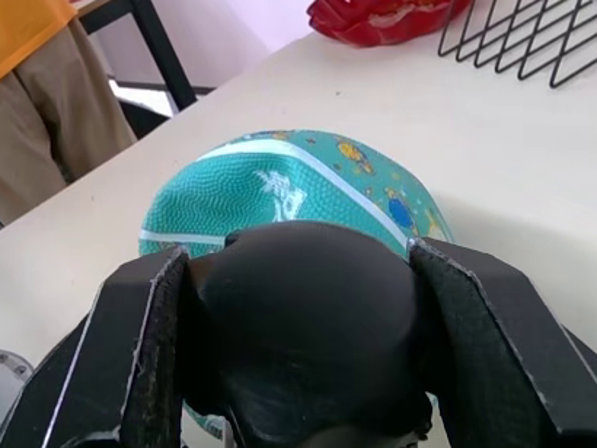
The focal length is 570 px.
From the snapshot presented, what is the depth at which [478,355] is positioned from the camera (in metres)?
0.074

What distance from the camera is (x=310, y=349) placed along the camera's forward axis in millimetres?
76

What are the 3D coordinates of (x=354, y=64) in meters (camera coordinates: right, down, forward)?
(0.066, -0.193, 0.697)

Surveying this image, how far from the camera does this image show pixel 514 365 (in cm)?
6.6

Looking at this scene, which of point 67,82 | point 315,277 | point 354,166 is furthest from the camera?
point 67,82

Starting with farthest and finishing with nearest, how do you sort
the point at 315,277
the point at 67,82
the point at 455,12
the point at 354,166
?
the point at 67,82 > the point at 455,12 > the point at 354,166 > the point at 315,277

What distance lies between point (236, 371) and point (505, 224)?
37.2 cm

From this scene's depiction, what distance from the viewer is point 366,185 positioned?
0.256 meters

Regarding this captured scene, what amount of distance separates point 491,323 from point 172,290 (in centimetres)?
4.3

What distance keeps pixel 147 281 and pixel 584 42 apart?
0.595 m

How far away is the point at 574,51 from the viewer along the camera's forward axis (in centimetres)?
56.0

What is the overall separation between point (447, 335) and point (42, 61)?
115.3 centimetres

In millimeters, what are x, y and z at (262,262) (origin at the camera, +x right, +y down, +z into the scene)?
(-6, 6, 85)

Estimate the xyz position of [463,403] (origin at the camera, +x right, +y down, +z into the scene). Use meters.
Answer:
(0.022, 0.024, 0.078)

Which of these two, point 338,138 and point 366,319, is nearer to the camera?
point 366,319

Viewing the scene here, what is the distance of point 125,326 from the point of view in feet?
0.221

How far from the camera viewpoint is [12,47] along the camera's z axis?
1.011 m

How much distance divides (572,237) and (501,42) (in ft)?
0.999

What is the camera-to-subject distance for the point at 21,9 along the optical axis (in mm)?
1004

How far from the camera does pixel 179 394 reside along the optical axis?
0.083m

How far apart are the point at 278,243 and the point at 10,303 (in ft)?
1.789

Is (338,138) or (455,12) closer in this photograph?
(338,138)

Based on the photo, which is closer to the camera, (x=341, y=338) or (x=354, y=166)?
(x=341, y=338)
